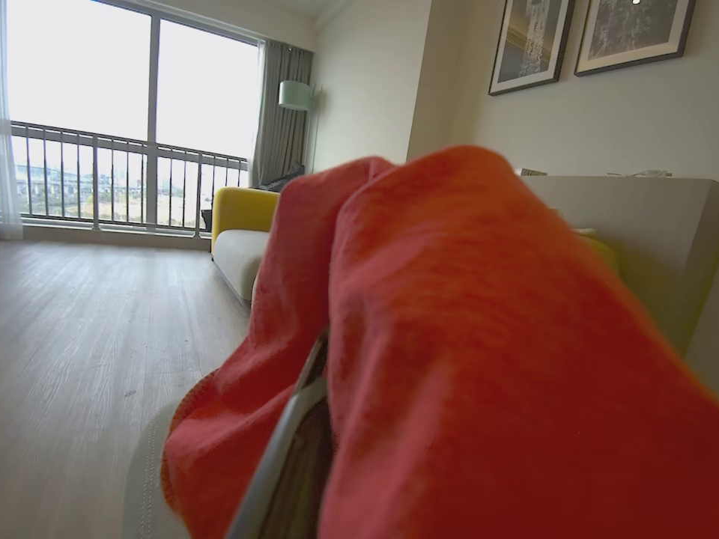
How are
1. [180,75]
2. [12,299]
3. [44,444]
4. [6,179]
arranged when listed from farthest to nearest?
1. [180,75]
2. [6,179]
3. [12,299]
4. [44,444]

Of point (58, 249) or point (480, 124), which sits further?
point (58, 249)

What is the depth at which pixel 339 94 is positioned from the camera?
296.3 cm

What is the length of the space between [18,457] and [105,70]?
323.4 cm

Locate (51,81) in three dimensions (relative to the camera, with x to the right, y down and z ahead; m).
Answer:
(-2.417, -1.475, 2.785)

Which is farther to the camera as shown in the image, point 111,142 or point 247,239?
point 111,142

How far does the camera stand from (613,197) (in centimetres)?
103.8

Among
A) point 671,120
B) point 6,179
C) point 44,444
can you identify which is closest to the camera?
point 44,444

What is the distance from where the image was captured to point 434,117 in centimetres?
220.4

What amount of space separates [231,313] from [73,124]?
7.935 ft

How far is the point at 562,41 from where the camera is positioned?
167.1 cm

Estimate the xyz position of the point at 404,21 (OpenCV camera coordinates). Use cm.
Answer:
(27.8, -151.6, 225.7)

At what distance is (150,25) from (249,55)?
2.716 ft

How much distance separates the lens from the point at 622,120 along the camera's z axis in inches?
57.75

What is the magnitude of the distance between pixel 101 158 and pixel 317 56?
6.838 ft

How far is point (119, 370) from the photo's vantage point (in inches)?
47.99

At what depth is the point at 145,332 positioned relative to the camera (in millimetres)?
1537

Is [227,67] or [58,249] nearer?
[58,249]

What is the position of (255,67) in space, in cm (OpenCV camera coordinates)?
(-97.3, -188.5, 343.6)

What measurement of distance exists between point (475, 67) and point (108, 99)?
9.461 feet

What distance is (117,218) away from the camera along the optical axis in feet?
10.484

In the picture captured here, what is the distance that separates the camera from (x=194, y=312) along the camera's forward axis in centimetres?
181.2

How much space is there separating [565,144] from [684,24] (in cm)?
54.5
